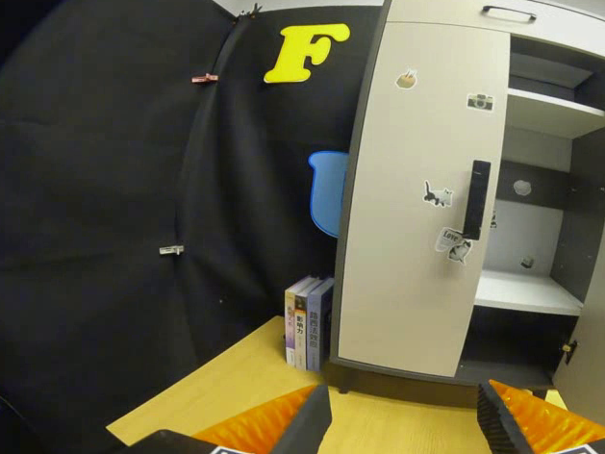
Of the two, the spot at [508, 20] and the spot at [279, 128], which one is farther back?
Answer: the spot at [279, 128]
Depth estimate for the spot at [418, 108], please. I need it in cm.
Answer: 48.8 cm
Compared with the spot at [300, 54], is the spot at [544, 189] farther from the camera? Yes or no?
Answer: no
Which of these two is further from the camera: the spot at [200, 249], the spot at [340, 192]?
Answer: the spot at [200, 249]
